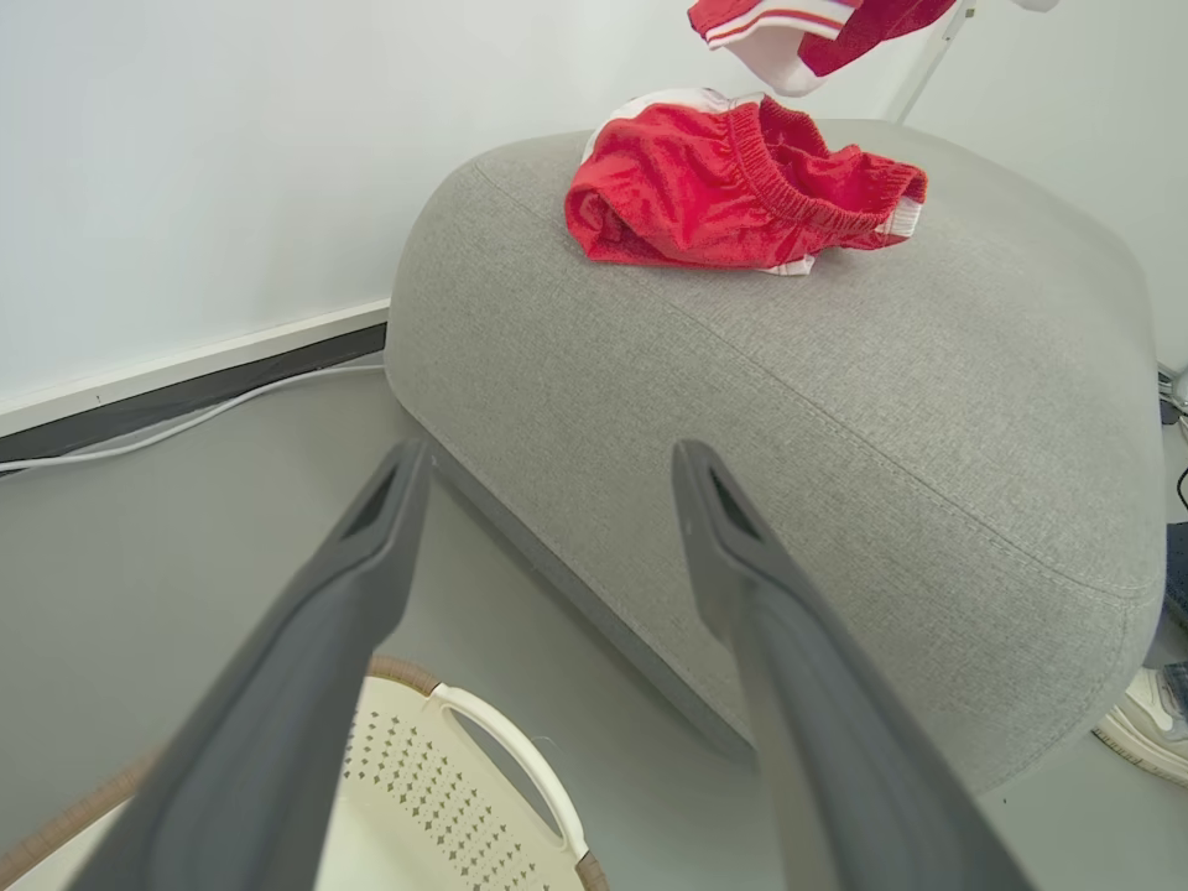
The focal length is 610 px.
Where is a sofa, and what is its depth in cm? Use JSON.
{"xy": [854, 410], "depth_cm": 31.0}
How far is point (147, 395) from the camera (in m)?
0.52
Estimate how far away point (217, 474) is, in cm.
51.1
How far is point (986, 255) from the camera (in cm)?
44.0
